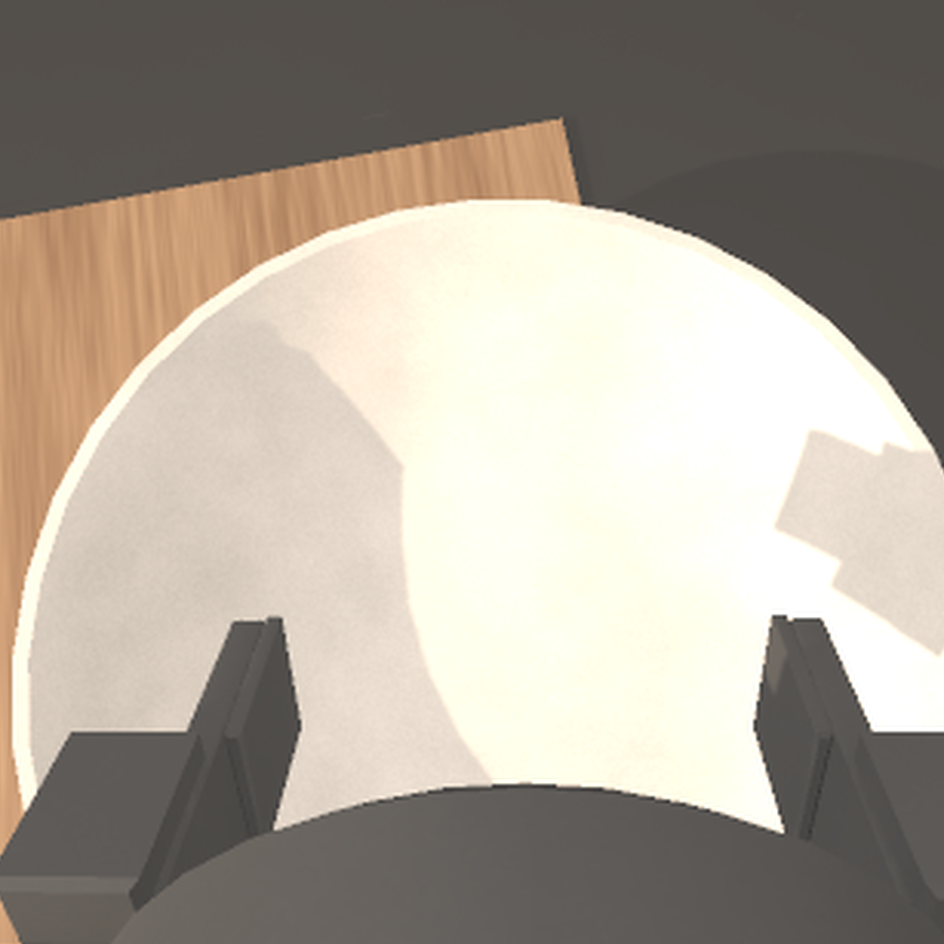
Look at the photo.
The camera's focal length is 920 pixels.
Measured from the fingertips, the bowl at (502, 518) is 3.1 inches away.
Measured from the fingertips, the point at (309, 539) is 3.5 inches away.
